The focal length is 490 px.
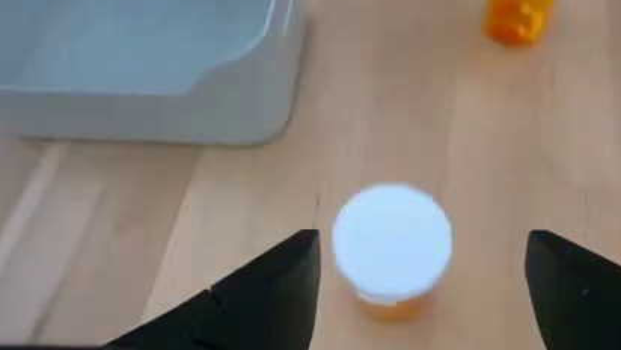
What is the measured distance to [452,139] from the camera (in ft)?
0.874

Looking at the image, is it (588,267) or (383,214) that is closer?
(588,267)

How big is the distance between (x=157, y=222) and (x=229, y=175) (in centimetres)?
4.4

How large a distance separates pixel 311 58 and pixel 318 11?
40 mm

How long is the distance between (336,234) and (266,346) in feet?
0.370

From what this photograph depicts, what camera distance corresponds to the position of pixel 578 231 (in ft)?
0.764

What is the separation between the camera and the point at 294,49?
27.9 centimetres

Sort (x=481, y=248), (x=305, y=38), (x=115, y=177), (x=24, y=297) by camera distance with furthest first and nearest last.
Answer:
1. (x=305, y=38)
2. (x=115, y=177)
3. (x=24, y=297)
4. (x=481, y=248)

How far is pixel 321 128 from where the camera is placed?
0.922 ft

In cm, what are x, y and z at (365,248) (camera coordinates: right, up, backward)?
(2.1, -2.7, -18.0)

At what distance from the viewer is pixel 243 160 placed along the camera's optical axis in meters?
0.278

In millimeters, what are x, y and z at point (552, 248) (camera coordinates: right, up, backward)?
(46, -14, -89)

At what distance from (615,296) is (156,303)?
220 millimetres

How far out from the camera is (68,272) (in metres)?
0.261

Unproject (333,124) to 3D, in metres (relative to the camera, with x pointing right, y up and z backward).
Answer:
(0.014, 0.029, -0.281)

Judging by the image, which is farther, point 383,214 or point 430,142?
point 430,142

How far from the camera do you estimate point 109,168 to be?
288mm

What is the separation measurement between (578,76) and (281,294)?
26.7 centimetres

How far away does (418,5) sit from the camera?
1.036 ft

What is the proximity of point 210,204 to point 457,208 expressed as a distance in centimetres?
13.1

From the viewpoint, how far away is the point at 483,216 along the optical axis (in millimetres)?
244

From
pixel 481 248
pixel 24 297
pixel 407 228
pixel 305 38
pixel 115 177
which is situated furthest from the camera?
pixel 305 38

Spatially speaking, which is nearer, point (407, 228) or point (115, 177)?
point (407, 228)
